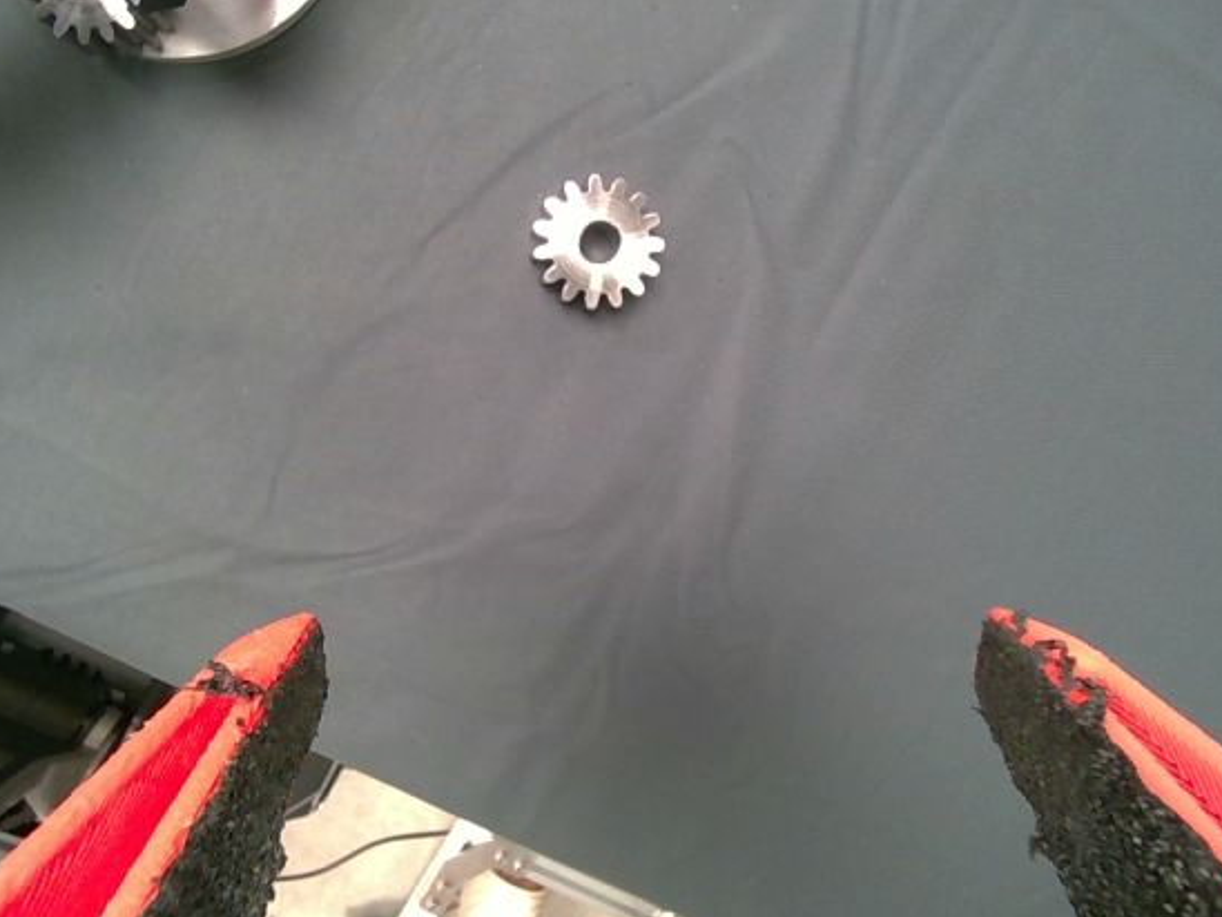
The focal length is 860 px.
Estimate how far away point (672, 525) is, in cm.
37.2
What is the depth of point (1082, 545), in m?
0.395
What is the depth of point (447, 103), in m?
0.338
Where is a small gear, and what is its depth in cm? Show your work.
Location: (603, 215)
Endpoints: (598, 175), (598, 304)
Size in the image = 304 - 175 = 129 px
True size ≈ 4.9 cm
Depth = focal length * true size / size in the image = 860 * 4.9 / 129 = 32.7 cm
